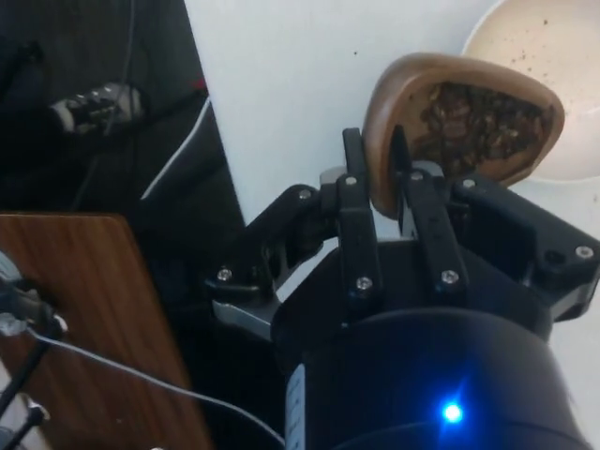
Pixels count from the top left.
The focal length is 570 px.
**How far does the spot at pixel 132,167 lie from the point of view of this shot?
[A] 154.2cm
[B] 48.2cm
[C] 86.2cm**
A

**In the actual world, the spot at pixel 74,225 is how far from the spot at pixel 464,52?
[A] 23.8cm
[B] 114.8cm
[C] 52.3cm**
C

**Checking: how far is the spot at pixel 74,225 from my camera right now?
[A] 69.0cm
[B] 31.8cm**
A

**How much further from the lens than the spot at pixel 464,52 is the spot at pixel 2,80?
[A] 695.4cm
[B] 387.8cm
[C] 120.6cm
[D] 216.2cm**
C

